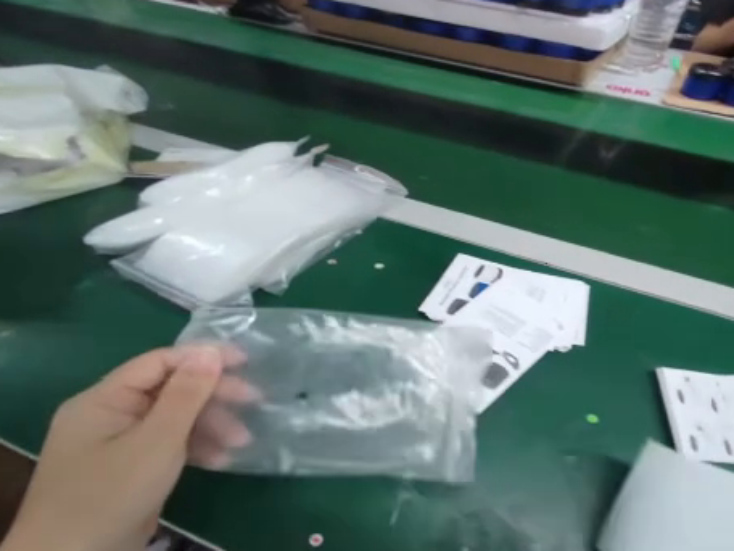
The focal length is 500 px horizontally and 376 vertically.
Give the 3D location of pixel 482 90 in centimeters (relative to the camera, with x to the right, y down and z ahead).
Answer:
(16.6, -36.1, 69.7)

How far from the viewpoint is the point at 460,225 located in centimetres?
46.2

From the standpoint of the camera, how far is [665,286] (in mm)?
369

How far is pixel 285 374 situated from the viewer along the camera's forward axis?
268 mm

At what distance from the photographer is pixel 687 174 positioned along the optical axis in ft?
2.969

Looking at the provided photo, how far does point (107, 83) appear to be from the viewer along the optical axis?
55.6cm

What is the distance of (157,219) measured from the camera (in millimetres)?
413

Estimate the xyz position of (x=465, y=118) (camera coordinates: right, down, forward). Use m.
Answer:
(0.187, -0.401, 0.928)

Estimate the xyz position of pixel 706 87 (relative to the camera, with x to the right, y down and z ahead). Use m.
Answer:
(0.475, -0.353, 0.595)

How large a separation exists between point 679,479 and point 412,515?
145 mm

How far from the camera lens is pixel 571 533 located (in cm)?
27.4

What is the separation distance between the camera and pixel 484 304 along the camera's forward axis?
370mm

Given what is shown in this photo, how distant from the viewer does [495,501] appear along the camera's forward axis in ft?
0.949

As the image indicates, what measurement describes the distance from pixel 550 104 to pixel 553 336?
515 mm
